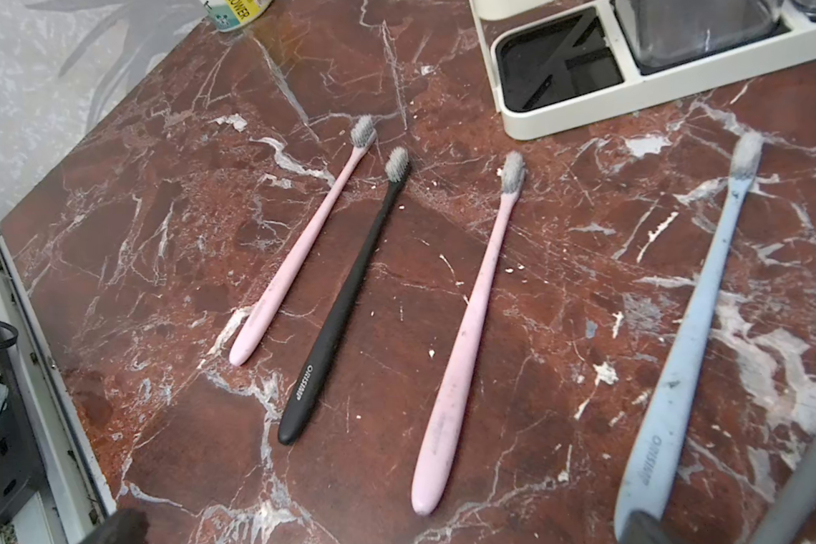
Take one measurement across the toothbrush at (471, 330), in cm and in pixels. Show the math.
Real size ≈ 18.3 cm
Edges: (420, 513), (520, 155)
Size in pixels = √((520 - 420)² + (513 - 155)²) = 372 px
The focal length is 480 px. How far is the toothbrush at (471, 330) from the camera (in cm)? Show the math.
Distance = focal length × real size / size in pixels = 480 × 18.3 / 372 = 23.6 cm
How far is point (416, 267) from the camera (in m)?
0.29
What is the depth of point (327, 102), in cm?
40.8
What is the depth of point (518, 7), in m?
0.23
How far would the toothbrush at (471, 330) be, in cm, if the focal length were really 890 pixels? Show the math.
Distance = focal length × real size / size in pixels = 890 × 18.3 / 372 = 43.8 cm
